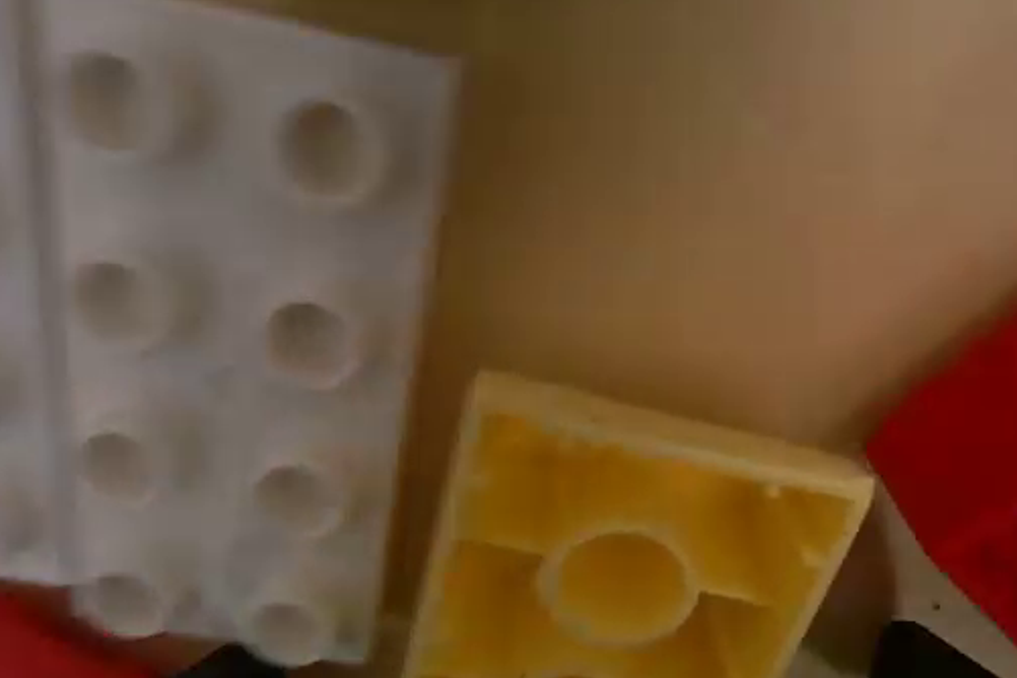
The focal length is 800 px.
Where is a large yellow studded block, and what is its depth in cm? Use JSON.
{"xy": [632, 565], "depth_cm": 7.6}
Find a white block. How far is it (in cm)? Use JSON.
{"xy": [248, 163], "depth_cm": 6.4}
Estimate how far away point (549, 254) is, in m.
0.08
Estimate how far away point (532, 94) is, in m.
0.07
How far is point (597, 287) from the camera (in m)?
0.08
